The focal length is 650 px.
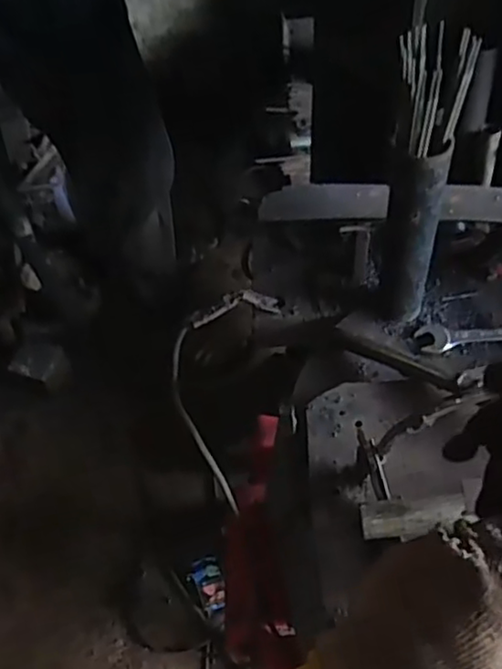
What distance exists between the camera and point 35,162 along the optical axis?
191.1 centimetres

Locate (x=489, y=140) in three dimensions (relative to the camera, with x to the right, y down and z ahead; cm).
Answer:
(28.3, -22.3, 80.3)

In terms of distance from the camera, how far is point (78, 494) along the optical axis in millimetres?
1486

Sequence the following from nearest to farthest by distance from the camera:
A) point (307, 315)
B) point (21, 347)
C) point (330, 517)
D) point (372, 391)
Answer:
point (330, 517), point (372, 391), point (307, 315), point (21, 347)

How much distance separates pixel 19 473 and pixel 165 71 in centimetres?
124.9

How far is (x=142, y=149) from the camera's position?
1304mm

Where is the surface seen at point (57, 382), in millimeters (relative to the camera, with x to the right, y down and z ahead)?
(-462, 125, 1614)

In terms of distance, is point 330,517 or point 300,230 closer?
point 330,517

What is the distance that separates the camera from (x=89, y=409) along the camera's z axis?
1.55 meters

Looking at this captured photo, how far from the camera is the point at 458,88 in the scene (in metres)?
0.56

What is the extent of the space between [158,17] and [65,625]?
5.287 ft

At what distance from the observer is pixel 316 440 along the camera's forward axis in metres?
0.64

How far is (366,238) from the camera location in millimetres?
773

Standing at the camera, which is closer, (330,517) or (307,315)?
(330,517)

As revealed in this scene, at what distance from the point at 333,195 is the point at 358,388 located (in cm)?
21.0

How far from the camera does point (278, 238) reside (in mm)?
843

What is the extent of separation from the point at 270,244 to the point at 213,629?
33.62 inches

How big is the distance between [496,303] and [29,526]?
116.0 centimetres

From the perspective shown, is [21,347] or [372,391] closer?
[372,391]

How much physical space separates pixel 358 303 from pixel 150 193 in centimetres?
72.7

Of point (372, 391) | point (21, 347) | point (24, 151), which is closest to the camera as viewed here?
point (372, 391)

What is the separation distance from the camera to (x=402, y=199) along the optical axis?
62.3cm

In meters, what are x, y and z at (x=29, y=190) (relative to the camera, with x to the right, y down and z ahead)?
(-0.592, -0.373, 1.925)
